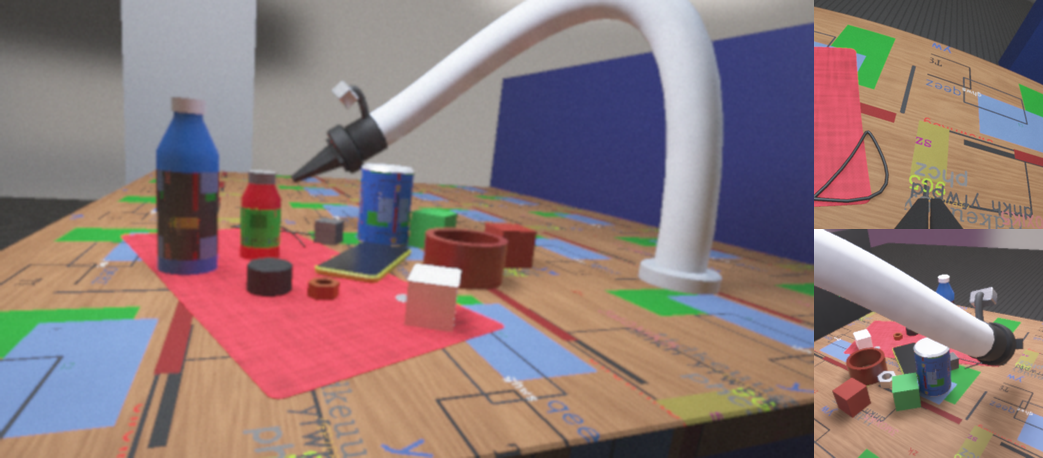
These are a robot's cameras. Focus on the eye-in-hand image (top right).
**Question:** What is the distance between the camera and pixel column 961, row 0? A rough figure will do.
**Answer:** 256 cm

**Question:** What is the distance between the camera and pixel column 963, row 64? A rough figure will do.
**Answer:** 38 cm

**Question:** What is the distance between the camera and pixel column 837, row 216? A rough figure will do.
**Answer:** 18 cm

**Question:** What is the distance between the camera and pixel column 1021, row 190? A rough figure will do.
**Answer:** 25 cm

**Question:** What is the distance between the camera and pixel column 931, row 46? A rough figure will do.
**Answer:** 38 cm

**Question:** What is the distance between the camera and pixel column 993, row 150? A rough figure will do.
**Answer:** 28 cm

